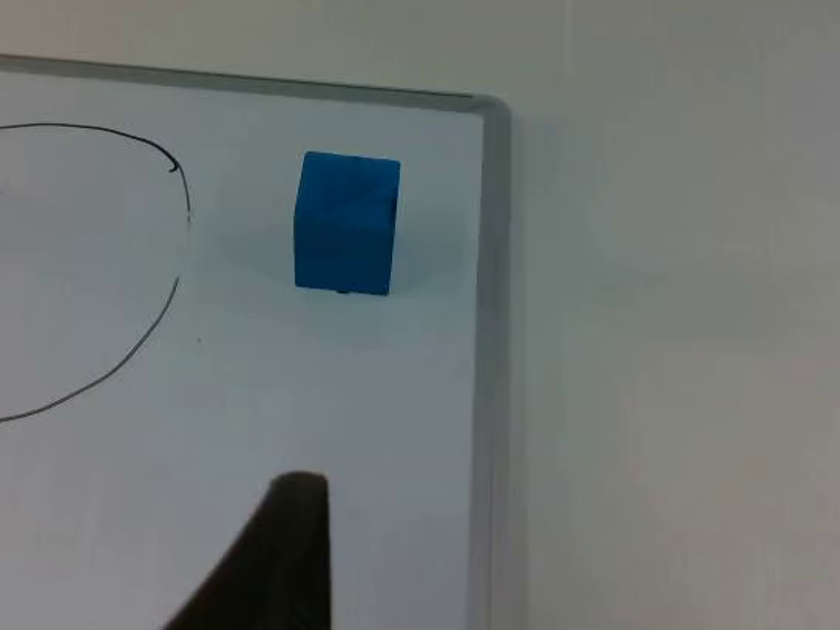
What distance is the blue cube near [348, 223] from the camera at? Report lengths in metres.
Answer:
~0.443 m
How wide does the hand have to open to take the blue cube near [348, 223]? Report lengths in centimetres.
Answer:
~4.8 cm
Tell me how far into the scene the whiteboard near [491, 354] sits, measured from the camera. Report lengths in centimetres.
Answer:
~45.9 cm
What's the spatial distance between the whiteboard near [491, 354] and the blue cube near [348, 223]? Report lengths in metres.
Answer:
~0.096 m
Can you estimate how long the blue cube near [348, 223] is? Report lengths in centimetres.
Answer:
~6.9 cm
